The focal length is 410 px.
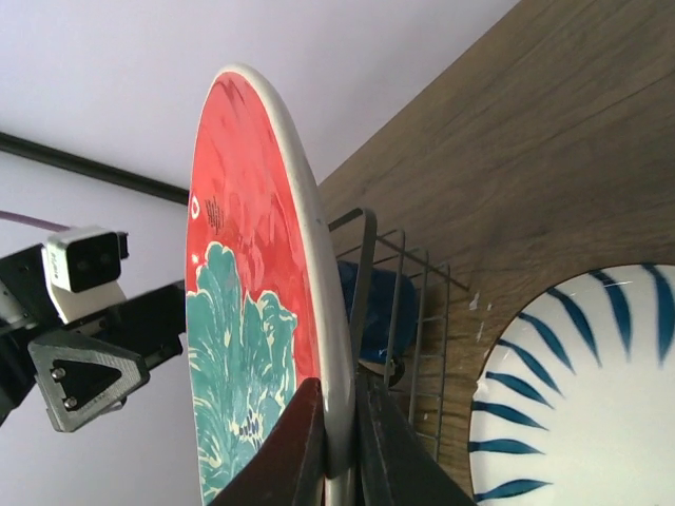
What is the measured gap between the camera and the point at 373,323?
1.138 ft

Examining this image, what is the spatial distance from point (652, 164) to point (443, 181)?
202mm

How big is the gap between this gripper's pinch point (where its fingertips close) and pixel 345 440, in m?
0.02

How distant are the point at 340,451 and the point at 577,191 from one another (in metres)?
0.27

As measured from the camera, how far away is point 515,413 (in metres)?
0.26

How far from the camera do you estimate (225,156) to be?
17.9 centimetres

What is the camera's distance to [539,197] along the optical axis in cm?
30.3

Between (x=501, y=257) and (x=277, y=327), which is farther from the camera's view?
(x=501, y=257)

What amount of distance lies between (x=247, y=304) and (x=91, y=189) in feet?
2.69

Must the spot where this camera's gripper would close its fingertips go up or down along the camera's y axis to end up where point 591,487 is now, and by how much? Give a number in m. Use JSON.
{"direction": "down", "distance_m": 0.088}

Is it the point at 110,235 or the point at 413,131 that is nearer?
the point at 110,235

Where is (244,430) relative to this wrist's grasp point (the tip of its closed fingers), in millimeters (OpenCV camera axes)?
(-45, 50, 99)

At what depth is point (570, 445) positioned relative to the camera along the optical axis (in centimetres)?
22.7

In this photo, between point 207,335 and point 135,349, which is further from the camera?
point 135,349

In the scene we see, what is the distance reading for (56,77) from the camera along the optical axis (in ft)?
1.94

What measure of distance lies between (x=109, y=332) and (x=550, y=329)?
31.8 centimetres

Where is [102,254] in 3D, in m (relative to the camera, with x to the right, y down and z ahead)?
(-0.179, 0.001, 0.314)

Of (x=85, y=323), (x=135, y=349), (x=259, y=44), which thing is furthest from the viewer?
(x=259, y=44)

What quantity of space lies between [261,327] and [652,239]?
0.21m

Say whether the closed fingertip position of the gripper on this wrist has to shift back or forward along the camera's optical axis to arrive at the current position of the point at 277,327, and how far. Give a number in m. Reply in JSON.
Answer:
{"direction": "forward", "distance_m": 0.062}

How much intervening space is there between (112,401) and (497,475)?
251 millimetres

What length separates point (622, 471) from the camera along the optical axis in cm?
20.1

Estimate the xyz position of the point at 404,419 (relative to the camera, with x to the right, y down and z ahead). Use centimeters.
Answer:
(1.2, 2.9, 7.1)

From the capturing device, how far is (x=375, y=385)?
8.6 cm

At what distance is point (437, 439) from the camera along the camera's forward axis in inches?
13.06

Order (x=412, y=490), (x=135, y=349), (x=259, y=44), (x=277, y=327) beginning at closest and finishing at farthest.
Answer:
(x=412, y=490) → (x=277, y=327) → (x=135, y=349) → (x=259, y=44)

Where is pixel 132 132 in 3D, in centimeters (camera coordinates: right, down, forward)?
(-35.2, -20.9, 70.7)
